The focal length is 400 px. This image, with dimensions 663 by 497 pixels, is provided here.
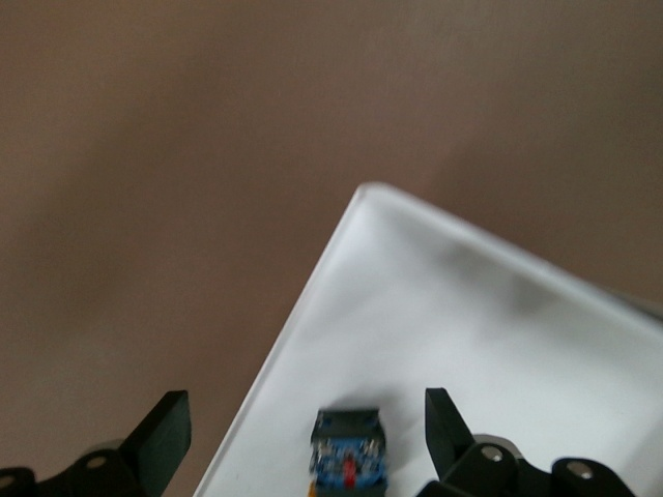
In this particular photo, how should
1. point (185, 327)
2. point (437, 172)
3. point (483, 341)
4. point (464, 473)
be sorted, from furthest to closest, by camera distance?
point (185, 327), point (437, 172), point (483, 341), point (464, 473)

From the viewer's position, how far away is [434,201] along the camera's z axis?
0.335 metres

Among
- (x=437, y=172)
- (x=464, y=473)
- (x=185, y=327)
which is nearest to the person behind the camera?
(x=464, y=473)

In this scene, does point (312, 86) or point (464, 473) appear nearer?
point (464, 473)

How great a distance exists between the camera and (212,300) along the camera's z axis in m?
0.356

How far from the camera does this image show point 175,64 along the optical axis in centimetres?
33.1

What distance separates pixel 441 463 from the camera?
0.125 m

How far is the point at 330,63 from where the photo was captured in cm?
32.6

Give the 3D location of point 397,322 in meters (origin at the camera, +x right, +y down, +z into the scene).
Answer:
(0.050, 0.057, 0.316)

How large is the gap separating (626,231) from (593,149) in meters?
0.074

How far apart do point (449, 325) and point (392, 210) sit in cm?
10.1

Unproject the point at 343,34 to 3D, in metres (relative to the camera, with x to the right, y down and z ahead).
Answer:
(0.008, -0.174, 0.322)

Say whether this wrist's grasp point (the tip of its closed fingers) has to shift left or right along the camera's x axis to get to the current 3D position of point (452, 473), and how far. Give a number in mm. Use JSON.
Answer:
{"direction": "right", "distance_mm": 40}

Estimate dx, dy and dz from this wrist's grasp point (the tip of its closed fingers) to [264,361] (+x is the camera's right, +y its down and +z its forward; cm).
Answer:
(-5.1, 4.0, 19.3)

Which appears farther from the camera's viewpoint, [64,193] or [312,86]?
[64,193]

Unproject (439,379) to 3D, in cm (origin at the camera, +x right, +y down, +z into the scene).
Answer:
(8.3, 10.2, 31.4)

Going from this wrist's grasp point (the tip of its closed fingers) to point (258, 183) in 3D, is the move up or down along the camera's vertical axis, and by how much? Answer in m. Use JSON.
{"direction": "up", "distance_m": 0.116}

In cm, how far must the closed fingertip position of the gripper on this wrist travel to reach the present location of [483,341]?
19.6

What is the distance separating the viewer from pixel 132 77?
0.334 meters

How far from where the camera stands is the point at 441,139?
0.329m

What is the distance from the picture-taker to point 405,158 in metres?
0.333

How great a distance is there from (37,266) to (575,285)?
1.552ft

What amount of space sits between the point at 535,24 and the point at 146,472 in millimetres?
379

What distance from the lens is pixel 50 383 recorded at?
14.95 inches

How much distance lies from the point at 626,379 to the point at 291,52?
0.363m

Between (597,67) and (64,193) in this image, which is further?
(64,193)

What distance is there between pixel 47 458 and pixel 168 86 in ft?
1.228
